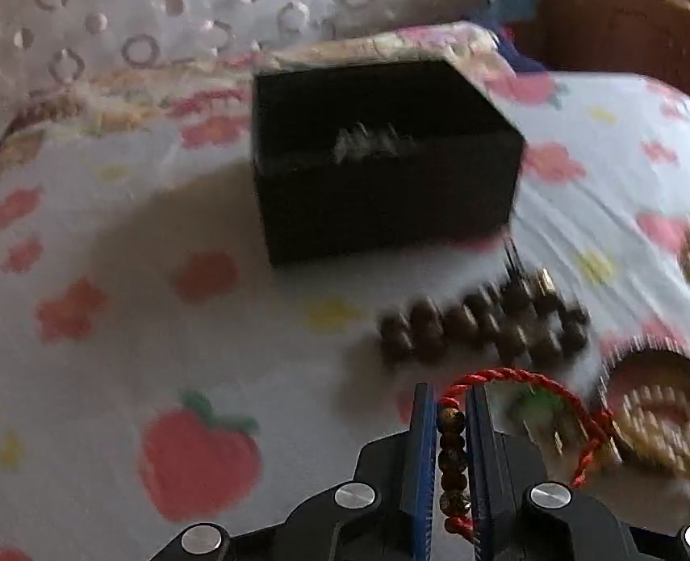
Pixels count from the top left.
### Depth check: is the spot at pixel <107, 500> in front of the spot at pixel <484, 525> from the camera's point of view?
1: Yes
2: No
2

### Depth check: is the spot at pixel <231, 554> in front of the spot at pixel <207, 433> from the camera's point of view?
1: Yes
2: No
1

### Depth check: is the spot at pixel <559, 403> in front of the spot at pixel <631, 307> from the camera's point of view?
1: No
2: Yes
2

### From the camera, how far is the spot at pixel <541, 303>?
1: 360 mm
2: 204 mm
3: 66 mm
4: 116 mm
2

